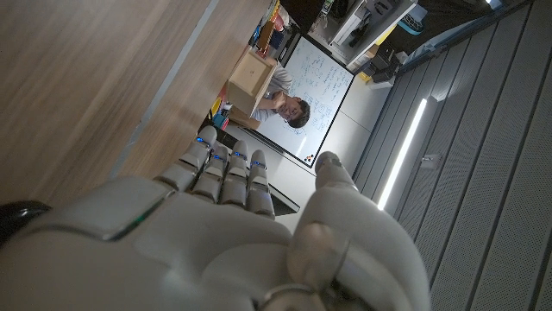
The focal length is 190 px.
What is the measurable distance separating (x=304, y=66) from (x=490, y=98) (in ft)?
4.984

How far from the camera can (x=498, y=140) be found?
1.252 metres

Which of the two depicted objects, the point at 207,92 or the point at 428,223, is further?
the point at 428,223

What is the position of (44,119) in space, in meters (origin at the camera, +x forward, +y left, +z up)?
(0.137, 0.163, 0.027)

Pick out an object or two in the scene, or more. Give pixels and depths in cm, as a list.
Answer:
- small wooden box (250,78): 61.3 cm

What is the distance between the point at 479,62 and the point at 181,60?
7.955 ft

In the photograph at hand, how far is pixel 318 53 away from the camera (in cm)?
211.5

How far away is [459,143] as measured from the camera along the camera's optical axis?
1.468 metres

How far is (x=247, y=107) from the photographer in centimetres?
66.8

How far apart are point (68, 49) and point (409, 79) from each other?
3.023 m

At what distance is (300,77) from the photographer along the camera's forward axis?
2.074m

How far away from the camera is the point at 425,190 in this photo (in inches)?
60.17

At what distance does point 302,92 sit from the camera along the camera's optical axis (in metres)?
2.081

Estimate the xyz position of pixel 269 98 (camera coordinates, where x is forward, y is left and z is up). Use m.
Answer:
(1.304, 0.019, 0.391)

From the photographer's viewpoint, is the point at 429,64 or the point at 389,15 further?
the point at 429,64

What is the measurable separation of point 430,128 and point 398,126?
0.390 metres

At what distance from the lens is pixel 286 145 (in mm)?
2048

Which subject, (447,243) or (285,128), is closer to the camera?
(447,243)
